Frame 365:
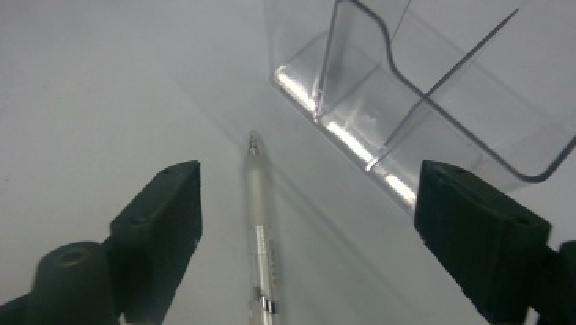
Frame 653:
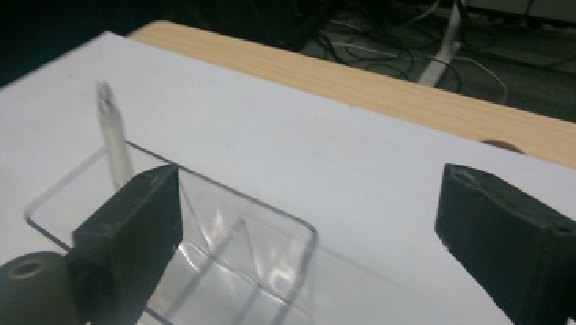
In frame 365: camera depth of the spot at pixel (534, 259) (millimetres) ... 68
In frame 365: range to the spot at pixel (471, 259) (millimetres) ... 77
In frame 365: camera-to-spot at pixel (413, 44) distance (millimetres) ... 220
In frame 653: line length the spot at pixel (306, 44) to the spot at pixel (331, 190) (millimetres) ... 1570
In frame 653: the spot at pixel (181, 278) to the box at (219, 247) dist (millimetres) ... 34
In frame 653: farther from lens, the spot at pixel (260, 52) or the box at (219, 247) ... spot at pixel (260, 52)
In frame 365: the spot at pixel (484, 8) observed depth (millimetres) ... 227
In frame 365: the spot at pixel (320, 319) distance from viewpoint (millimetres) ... 172
